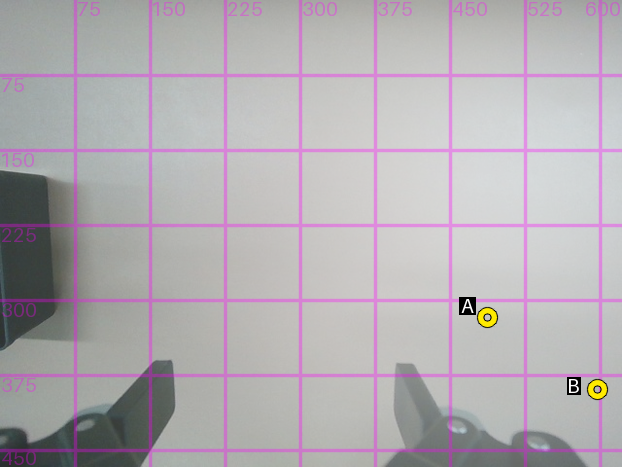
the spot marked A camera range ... 56.5 centimetres
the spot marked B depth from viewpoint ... 57.7 centimetres
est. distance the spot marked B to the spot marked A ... 21.1 centimetres
